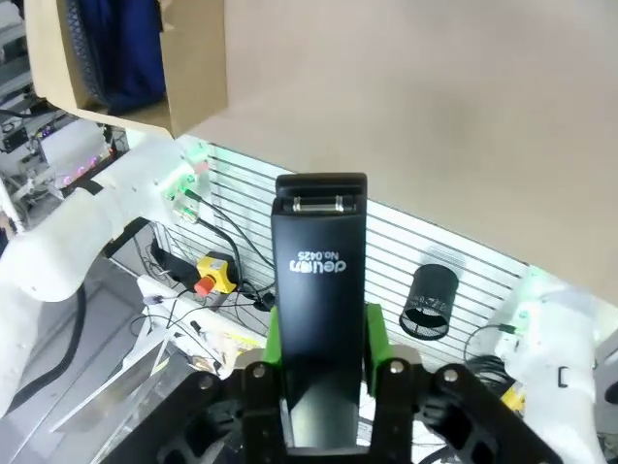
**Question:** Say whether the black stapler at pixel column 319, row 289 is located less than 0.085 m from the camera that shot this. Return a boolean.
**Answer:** false

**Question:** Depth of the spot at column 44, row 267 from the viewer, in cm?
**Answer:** about 38.9 cm

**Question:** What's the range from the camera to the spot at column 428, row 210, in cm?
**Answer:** about 33.5 cm

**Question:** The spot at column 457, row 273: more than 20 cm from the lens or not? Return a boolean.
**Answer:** true

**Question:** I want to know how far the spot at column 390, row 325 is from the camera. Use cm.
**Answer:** about 70.2 cm

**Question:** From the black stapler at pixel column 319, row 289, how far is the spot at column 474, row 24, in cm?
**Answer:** about 23.9 cm

